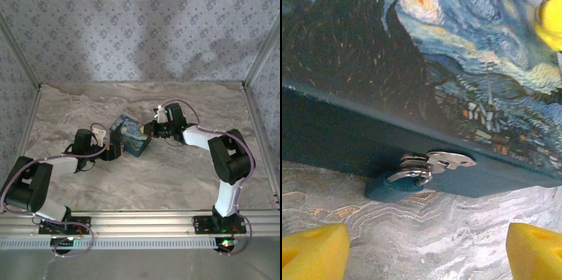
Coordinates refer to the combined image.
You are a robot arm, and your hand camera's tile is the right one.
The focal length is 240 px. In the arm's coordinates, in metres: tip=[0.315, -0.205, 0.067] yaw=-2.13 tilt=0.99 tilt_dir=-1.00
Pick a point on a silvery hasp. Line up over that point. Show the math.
Silvery hasp: at (436, 162)
Going straight down, the gripper lands at: (376, 241)
Error right in the image ≈ 0.002 m
Error up in the image ≈ 0.029 m
Image right, in the arm's axes = (cos(yaw), sin(yaw)) = (cos(-2.13), sin(-2.13)) = (-0.531, -0.848)
Image up, in the arm's axes = (-sin(yaw), cos(yaw)) = (0.848, -0.531)
Move = error right × image right + error up × image up = 0.002 × (-0.531, -0.848) + 0.029 × (0.848, -0.531) = (0.024, -0.017) m
New position = tip + move = (0.315, -0.205) + (0.024, -0.017) = (0.339, -0.222) m
Length of the move = √(0.024² + (-0.017)²) = 0.029 m
Lined up to begin with (within 0.02 m)? 0.029 ≥ 0.02, so no
